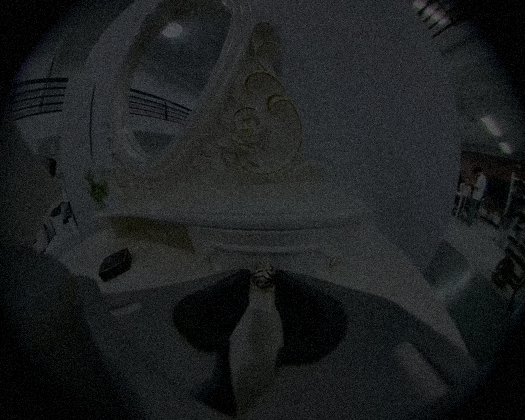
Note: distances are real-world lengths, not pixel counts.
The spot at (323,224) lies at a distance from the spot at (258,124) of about seventeen centimetres.
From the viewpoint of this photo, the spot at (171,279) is fourteen centimetres away.
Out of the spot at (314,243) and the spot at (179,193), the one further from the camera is the spot at (179,193).
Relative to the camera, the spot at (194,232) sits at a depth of twelve centimetres.
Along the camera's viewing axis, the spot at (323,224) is ten centimetres out.
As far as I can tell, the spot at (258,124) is seventeen centimetres from the camera.
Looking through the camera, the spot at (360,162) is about nineteen centimetres away.
